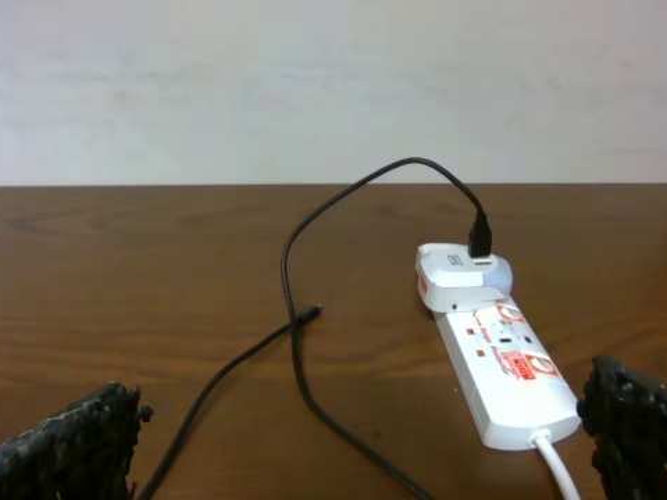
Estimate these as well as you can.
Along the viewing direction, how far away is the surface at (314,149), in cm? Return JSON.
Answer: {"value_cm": 59.5}
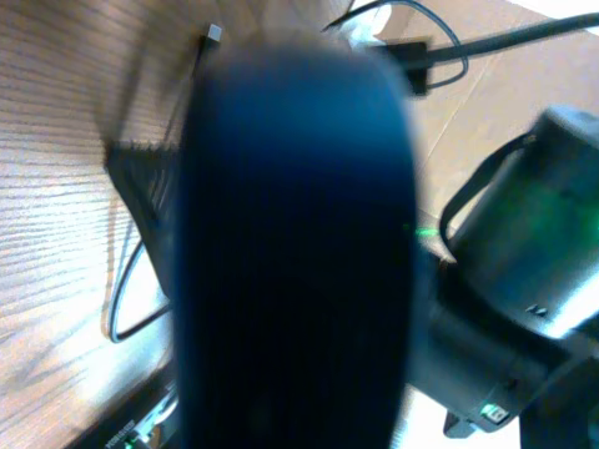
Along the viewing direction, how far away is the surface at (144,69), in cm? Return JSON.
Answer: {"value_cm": 18.1}
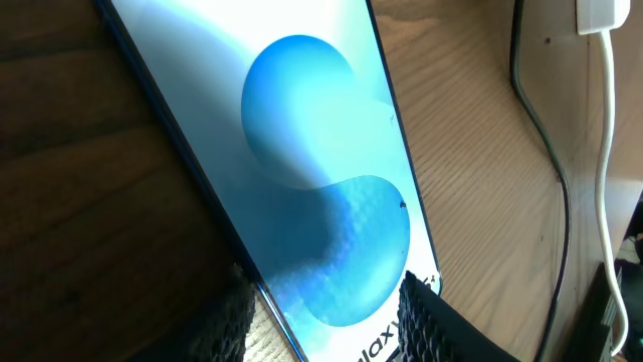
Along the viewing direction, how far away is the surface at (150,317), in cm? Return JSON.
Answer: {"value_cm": 8.1}
